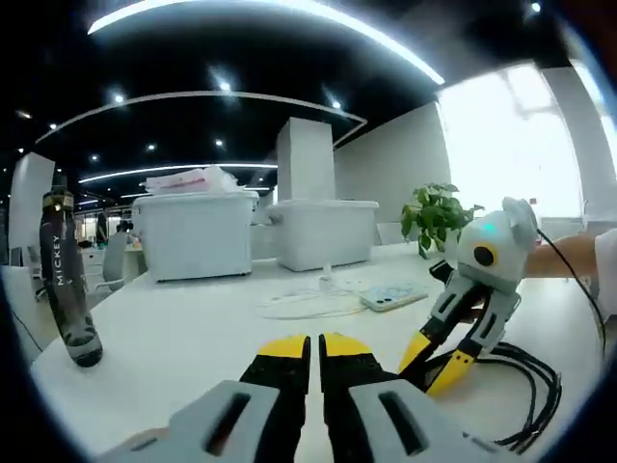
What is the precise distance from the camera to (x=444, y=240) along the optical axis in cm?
76.5

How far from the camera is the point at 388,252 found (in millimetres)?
1036

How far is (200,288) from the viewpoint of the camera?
0.488m

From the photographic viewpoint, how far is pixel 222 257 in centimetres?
60.2

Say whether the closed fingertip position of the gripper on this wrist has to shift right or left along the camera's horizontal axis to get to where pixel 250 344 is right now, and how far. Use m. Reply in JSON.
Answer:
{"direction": "left", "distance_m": 0.089}

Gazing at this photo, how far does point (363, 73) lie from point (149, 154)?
185.39 inches

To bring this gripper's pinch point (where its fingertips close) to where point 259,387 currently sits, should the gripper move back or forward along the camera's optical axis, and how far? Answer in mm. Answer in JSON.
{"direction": "back", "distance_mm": 72}

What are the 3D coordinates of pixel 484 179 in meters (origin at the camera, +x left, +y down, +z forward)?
(-2.001, -0.660, 1.729)

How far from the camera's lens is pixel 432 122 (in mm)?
2232

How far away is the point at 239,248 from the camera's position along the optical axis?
24.67 inches

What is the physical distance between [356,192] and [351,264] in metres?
3.415

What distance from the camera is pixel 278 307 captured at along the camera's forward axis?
38.5 cm

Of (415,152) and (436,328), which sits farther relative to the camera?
(415,152)

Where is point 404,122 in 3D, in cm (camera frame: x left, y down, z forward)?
(-142.8, -183.0, 269.1)

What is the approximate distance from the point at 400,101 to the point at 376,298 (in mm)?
3348

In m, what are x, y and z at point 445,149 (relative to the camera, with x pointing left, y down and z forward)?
(-1.733, -1.152, 2.130)

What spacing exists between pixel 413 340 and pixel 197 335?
0.300 meters

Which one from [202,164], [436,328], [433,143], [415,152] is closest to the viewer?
[436,328]

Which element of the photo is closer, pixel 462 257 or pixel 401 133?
pixel 462 257

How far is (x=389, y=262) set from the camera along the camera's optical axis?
2.503 ft

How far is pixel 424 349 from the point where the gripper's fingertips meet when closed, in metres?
0.123

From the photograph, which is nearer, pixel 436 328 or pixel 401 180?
pixel 436 328

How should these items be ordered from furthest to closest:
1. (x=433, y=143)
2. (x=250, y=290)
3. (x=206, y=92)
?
1. (x=433, y=143)
2. (x=206, y=92)
3. (x=250, y=290)

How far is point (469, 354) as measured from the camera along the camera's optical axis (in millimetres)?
116

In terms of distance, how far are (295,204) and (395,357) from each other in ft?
1.743

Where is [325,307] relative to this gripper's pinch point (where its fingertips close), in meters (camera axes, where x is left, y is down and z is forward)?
(-0.021, 0.088, 0.254)

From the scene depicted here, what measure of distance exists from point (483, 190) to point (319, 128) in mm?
2614
